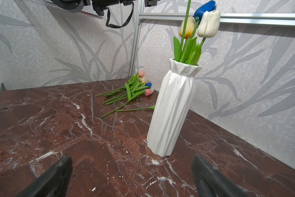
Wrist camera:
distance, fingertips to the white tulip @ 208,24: 0.253 m
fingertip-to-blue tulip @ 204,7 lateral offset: 0.156 m right
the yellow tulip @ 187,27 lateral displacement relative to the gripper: 0.131 m right
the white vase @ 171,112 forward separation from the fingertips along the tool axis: 0.175 m
